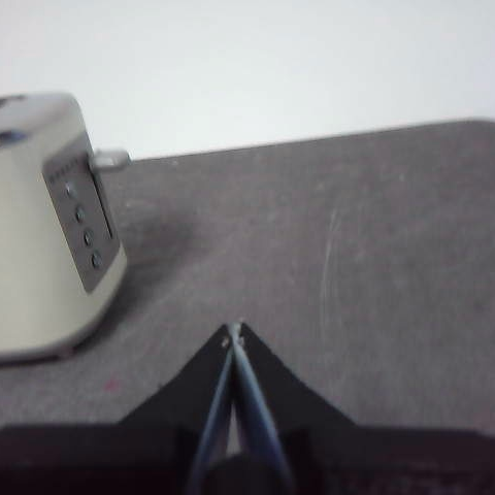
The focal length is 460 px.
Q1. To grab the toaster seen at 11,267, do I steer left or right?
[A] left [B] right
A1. A

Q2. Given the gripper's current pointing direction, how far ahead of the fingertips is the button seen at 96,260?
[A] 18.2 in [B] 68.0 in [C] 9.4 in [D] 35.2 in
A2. C

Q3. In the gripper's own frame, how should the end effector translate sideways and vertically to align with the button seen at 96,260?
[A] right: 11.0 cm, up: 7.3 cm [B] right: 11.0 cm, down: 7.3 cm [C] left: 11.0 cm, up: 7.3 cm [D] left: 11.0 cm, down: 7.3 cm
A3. D

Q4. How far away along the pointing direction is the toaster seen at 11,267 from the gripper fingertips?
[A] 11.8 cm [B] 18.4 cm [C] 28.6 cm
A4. B

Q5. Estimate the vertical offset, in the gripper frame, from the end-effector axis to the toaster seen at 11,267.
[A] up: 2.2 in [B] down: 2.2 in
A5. B

